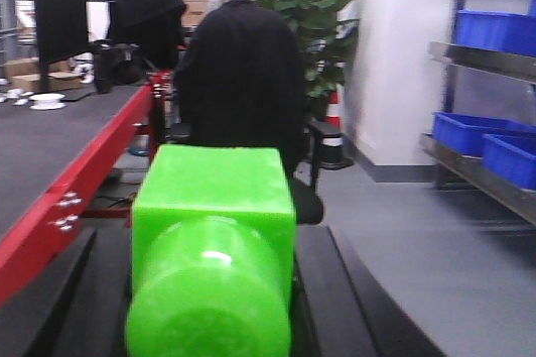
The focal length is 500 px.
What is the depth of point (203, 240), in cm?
8.6
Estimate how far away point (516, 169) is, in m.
2.461
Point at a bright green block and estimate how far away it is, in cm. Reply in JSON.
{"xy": [213, 223], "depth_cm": 9.0}
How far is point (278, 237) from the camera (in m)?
0.092
